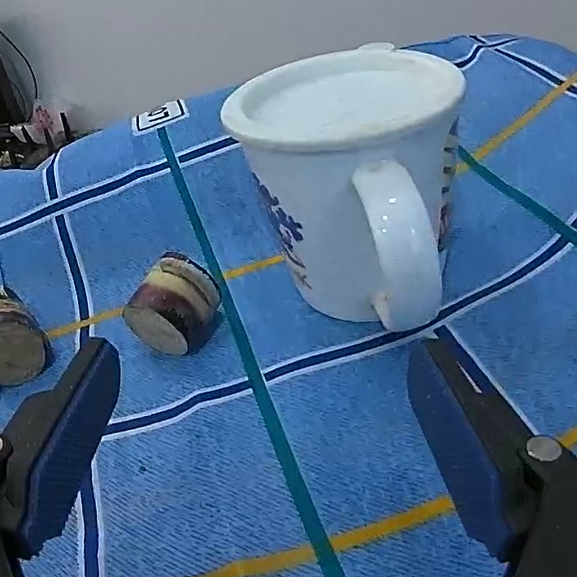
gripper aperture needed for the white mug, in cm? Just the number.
7.6
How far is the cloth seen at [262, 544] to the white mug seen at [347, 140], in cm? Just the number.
13.3
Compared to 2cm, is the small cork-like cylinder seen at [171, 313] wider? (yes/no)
yes
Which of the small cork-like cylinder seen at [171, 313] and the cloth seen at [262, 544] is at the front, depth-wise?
cloth
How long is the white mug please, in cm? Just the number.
12.1
